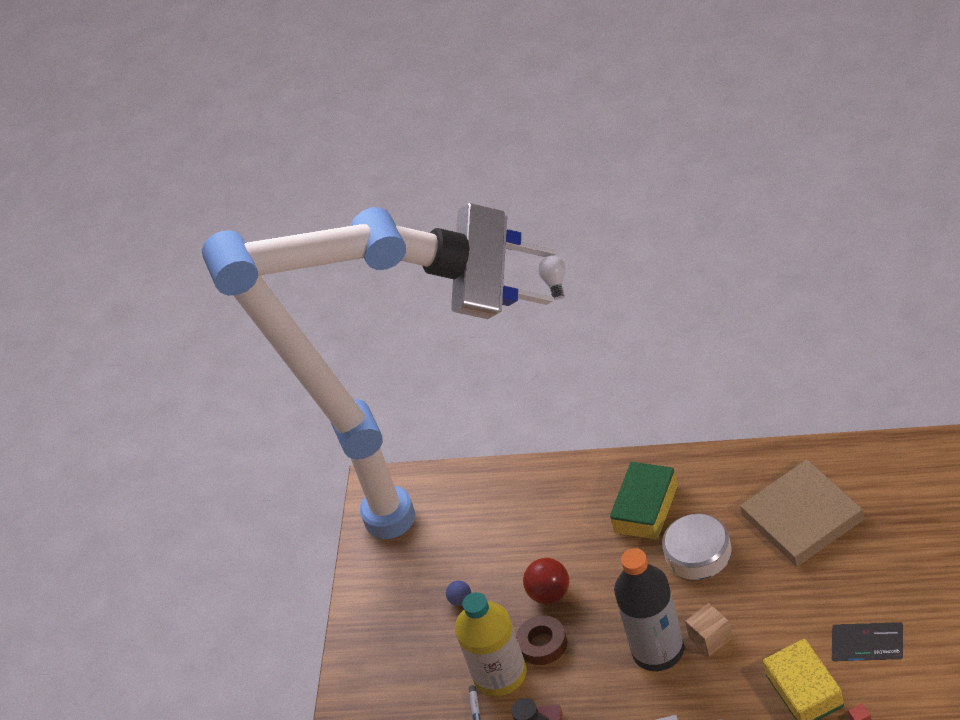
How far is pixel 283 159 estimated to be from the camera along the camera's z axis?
17.272 feet

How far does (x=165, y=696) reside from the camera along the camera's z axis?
4431mm

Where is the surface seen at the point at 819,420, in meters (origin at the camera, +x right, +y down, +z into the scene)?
(0.593, 0.106, 4.534)

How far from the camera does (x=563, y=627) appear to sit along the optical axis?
10.661 feet

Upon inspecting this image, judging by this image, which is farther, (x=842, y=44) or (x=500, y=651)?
(x=842, y=44)

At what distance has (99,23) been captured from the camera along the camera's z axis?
18.629 ft

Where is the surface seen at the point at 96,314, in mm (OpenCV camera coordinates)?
(-751, -89, 5080)

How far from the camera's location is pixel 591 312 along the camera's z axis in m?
4.813

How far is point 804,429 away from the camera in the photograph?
4.527 meters

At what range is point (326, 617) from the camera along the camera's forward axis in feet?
14.670

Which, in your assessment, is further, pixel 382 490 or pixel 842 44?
pixel 842 44

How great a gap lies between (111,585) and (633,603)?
1735 mm

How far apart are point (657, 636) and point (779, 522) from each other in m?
0.250

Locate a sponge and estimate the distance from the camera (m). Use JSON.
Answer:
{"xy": [803, 682], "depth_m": 3.103}

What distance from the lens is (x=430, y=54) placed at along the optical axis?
5.384 m

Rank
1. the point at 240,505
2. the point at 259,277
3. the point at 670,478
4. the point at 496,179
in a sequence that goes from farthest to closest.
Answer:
the point at 496,179 → the point at 240,505 → the point at 670,478 → the point at 259,277

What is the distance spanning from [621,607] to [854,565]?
324 mm

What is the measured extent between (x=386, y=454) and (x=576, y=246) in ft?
1.895
